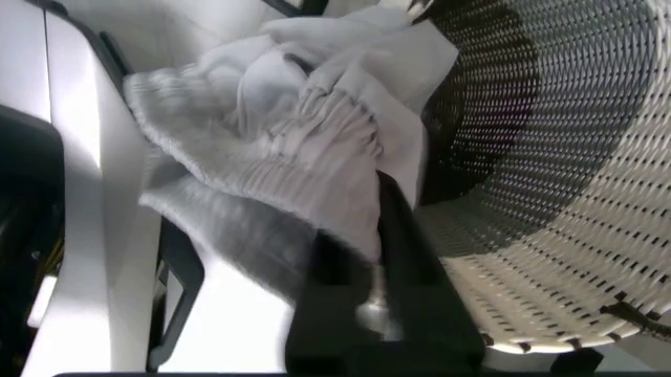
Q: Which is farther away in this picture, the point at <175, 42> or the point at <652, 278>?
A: The point at <175, 42>
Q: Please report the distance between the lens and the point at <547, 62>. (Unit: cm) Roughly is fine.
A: Roughly 53 centimetres
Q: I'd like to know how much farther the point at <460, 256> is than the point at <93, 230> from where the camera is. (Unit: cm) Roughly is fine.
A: Roughly 5 centimetres
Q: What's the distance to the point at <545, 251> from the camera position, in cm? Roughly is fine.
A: Roughly 36 centimetres
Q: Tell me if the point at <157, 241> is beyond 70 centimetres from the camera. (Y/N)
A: N
